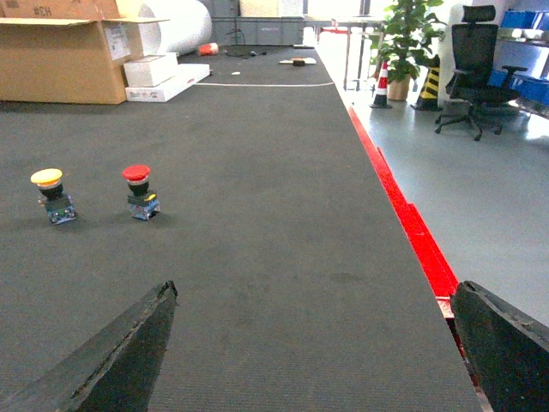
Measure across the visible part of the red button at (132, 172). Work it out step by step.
Actual size ≈ 3.8 cm
Edge pixels: (122, 172), (149, 172)
Size in pixels = 149 − 122 = 27 px
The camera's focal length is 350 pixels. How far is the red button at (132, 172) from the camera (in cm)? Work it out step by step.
Distance from the camera = focal length × actual size / size in pixels = 350 × 3.8 / 27 = 49.3 cm
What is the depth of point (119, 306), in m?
0.383
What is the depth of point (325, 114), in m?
1.063
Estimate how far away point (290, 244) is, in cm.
48.9
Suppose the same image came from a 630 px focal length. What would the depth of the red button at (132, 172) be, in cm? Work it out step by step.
Distance from the camera = focal length × actual size / size in pixels = 630 × 3.8 / 27 = 88.7 cm
